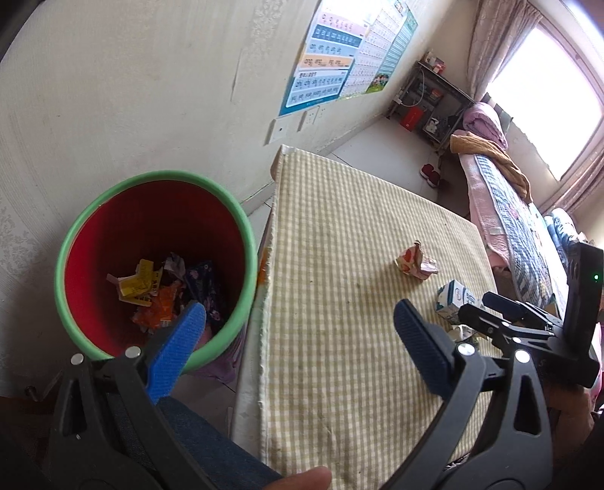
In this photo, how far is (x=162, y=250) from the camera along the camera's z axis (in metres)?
0.362

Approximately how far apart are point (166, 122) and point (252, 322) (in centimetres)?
33.2

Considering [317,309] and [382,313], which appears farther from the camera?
[382,313]

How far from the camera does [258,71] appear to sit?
38.5 cm

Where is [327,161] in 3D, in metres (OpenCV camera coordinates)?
(0.052, -0.144, 0.425)

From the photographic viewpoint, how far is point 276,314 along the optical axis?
240mm

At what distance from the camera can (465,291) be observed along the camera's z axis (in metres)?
0.303

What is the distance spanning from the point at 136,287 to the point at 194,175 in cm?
20.1

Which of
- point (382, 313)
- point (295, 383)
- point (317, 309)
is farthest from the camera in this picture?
point (382, 313)

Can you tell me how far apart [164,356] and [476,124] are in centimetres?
233.0

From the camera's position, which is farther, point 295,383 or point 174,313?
point 174,313

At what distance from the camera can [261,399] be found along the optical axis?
0.597 ft

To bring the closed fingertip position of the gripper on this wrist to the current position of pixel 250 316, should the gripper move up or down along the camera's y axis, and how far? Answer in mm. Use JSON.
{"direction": "down", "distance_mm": 51}

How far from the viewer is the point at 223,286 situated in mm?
363

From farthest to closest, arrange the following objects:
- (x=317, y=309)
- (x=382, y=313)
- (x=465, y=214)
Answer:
(x=465, y=214), (x=382, y=313), (x=317, y=309)

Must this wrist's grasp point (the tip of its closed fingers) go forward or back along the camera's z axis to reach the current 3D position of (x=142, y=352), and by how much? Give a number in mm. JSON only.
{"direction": "back", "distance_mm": 69}

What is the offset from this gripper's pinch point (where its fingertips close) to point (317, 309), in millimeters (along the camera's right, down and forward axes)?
(20, 49, 127)

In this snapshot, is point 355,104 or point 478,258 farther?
point 355,104

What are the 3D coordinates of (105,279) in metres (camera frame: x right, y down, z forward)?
(-0.295, 0.066, 0.256)

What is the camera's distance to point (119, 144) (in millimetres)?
244

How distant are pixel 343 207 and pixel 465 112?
2.287m

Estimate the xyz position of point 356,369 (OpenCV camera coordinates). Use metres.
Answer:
(0.064, 0.153, 0.229)

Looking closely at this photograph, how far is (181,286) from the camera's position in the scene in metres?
0.359

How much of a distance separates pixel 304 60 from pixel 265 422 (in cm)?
69.7

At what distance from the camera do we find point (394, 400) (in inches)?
8.46

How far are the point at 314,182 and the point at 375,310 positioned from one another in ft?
0.732

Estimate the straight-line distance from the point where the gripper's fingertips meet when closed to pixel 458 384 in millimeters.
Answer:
97
